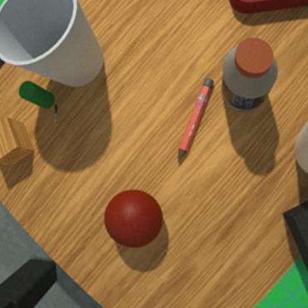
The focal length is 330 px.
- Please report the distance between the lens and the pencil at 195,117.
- 0.332 meters
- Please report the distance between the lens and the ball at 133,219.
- 0.287 meters
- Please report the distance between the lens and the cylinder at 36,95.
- 0.333 meters
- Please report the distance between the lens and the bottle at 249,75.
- 0.242 meters
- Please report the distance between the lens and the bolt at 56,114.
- 0.367 meters
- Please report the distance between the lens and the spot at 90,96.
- 0.365 meters
